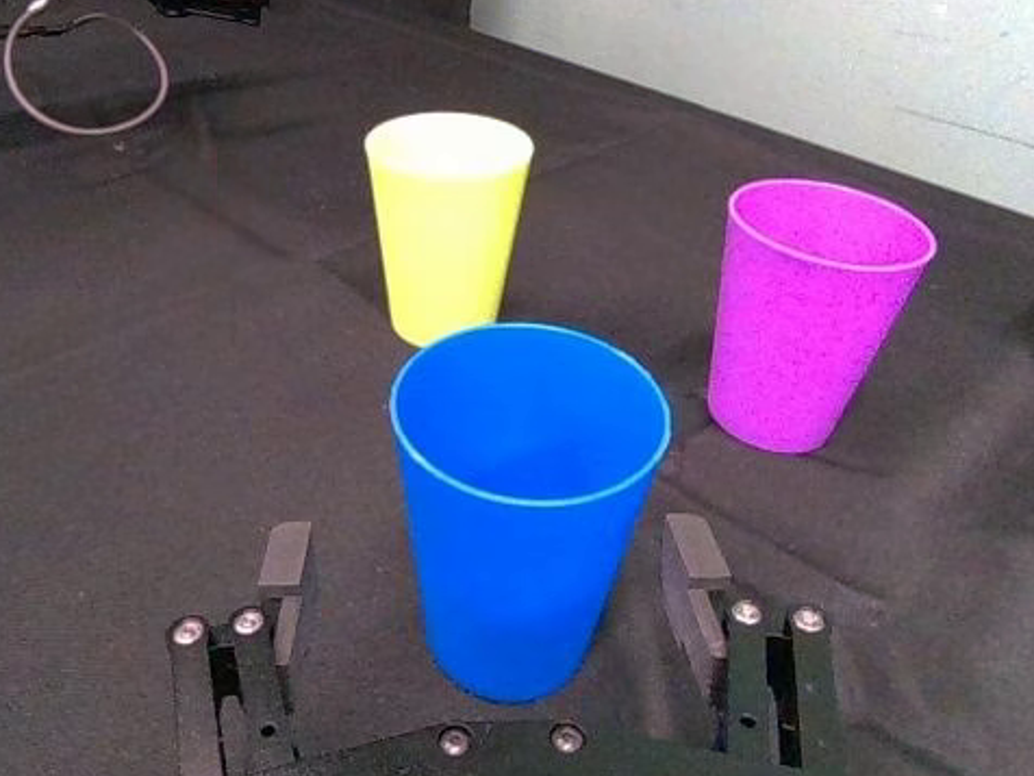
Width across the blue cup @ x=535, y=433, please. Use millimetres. 55 mm
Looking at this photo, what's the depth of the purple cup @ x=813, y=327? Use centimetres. 26.4 cm
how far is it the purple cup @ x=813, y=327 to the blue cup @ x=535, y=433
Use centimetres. 9.8 cm
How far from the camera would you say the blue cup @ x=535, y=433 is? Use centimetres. 23.6 cm
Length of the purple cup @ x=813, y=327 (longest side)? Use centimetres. 9.4 cm
